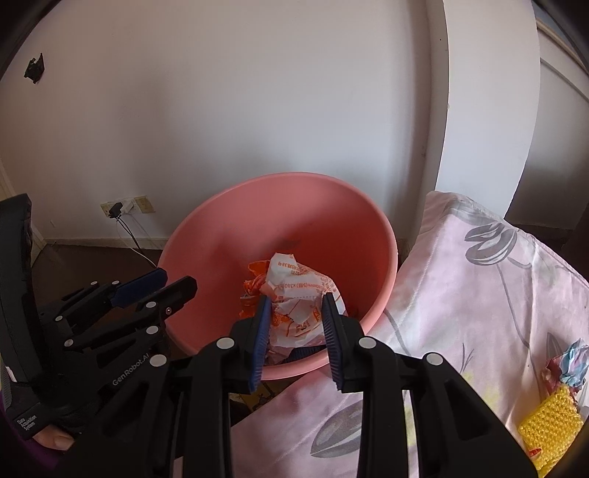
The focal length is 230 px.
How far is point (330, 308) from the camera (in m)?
0.102
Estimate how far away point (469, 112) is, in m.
0.297
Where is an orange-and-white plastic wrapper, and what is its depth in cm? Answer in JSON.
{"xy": [295, 288], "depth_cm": 12.2}
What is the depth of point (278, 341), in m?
0.122
